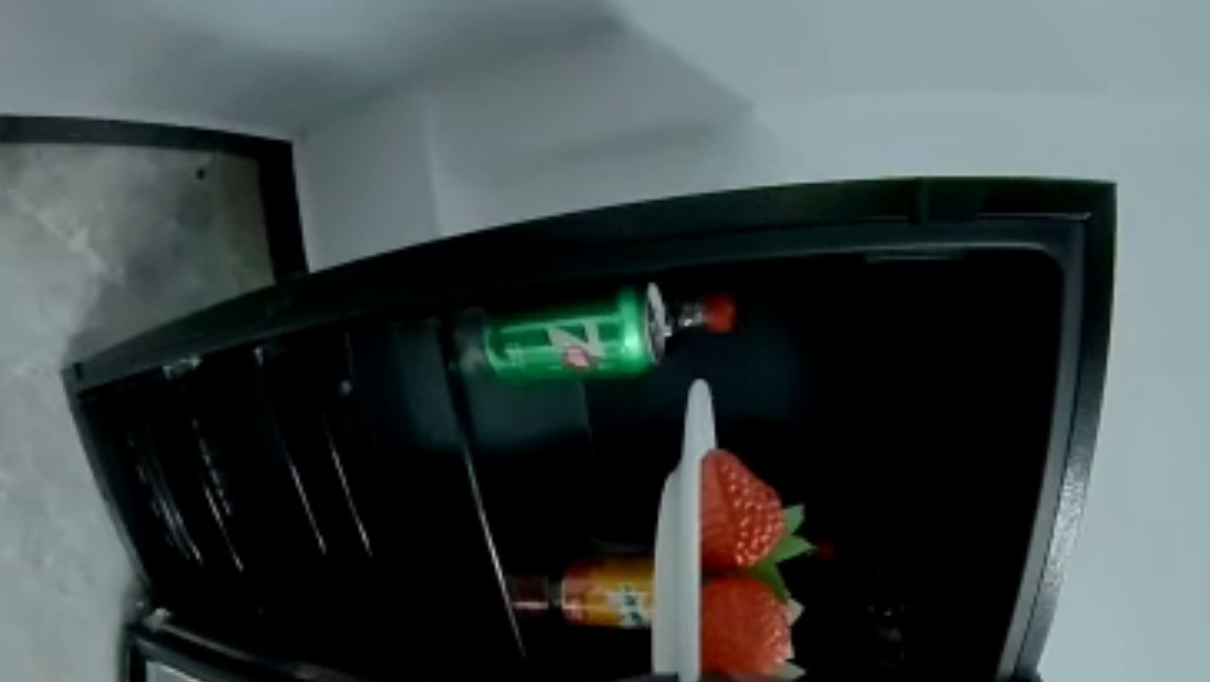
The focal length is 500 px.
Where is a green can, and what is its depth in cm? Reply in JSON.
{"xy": [619, 334], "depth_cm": 30.1}
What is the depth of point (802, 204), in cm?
22.0
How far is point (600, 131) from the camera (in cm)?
61.7
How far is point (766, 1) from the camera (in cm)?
49.3
